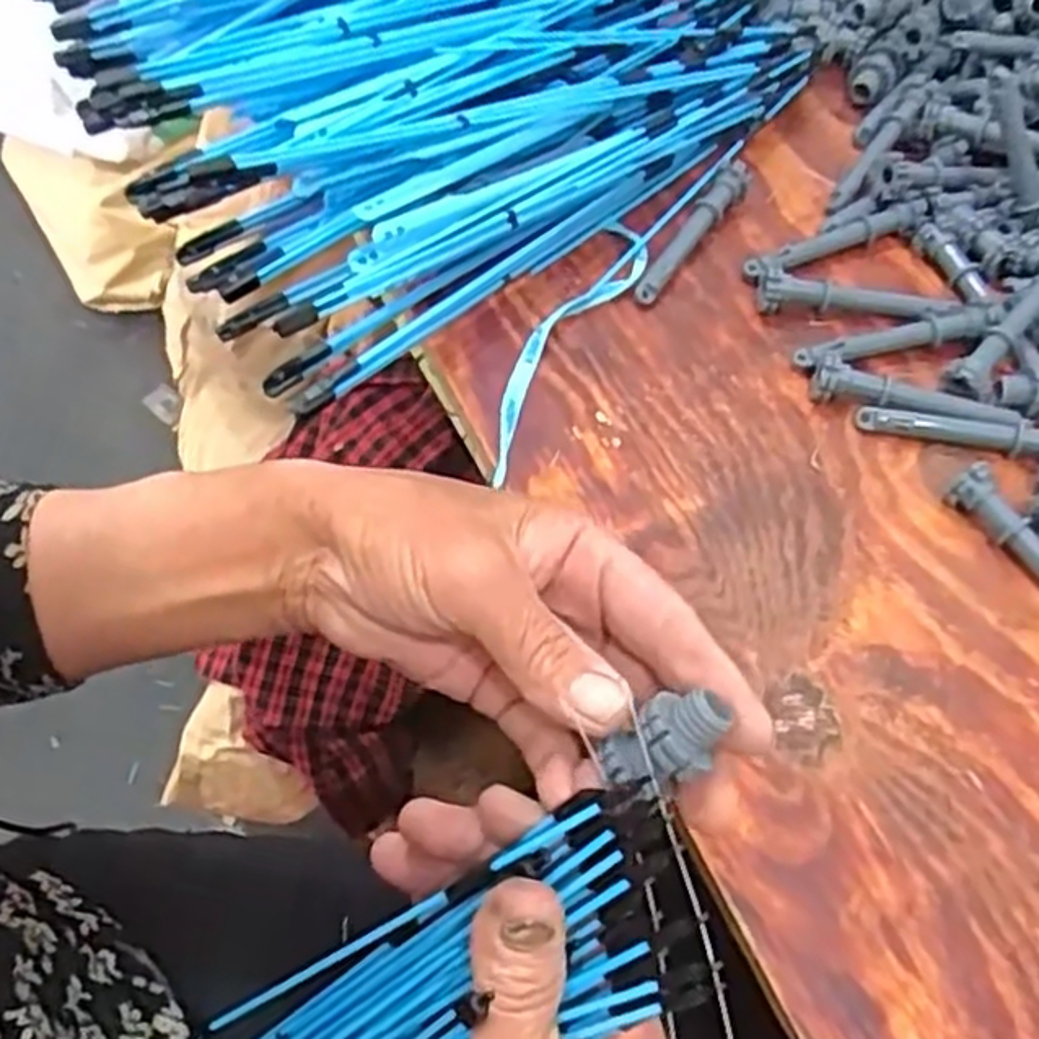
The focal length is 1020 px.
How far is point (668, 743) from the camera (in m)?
0.265
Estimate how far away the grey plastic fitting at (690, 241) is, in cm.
49.3
